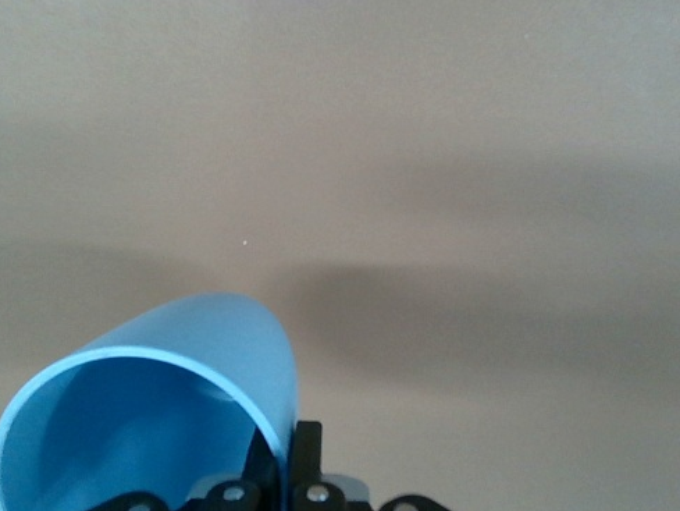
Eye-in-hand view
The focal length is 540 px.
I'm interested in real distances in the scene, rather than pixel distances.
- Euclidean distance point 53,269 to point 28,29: 0.13 metres
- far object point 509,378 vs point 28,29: point 509,378
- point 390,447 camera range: 0.36 metres
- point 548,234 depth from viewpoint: 0.31 metres
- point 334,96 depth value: 0.28 metres
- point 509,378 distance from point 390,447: 0.09 metres
